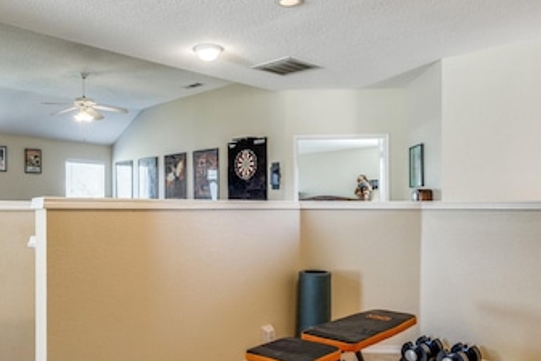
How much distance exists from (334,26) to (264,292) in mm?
2470

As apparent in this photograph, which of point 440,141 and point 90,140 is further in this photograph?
point 90,140

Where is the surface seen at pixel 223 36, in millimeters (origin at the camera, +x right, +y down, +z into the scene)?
(-468, -1363, 4480)

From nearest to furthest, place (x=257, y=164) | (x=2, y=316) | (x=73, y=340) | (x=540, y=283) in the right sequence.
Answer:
1. (x=73, y=340)
2. (x=2, y=316)
3. (x=540, y=283)
4. (x=257, y=164)

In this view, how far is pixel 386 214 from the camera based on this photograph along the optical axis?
380cm

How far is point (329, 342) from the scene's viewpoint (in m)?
2.31

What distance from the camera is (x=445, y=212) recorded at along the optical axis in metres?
3.75

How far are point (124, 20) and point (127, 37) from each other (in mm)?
439

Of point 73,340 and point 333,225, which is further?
point 333,225

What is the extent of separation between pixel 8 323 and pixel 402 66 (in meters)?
4.74

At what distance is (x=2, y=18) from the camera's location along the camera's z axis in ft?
12.5

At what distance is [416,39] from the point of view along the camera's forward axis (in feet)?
15.4

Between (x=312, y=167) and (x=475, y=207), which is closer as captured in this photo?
(x=475, y=207)

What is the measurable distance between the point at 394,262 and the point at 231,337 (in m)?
1.47

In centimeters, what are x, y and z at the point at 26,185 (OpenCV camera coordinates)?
(-498, 9, 884)

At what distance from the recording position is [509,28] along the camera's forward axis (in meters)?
4.44

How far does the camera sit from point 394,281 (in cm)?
377

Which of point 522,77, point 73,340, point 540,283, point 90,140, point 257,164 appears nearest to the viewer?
point 73,340

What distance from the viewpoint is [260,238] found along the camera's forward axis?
3.31m

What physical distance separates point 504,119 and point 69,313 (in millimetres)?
4338

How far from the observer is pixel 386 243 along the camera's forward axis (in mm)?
3781

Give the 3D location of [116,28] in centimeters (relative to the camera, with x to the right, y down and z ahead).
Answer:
(-141, -138, 412)

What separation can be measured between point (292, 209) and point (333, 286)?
27.3 inches
